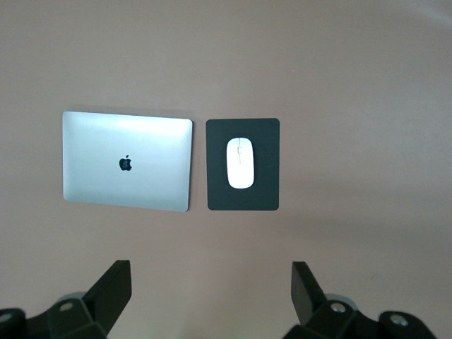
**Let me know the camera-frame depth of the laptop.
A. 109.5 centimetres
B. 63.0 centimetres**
B. 63.0 centimetres

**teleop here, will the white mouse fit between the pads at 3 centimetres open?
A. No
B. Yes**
A. No

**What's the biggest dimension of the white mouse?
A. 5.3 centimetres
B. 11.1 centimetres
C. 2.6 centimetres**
B. 11.1 centimetres

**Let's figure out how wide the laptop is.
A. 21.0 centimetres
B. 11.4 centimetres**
A. 21.0 centimetres

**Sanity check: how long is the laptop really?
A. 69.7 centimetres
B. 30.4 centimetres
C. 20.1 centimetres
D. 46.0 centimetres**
B. 30.4 centimetres

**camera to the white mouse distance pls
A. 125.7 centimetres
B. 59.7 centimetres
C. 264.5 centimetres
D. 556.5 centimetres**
B. 59.7 centimetres

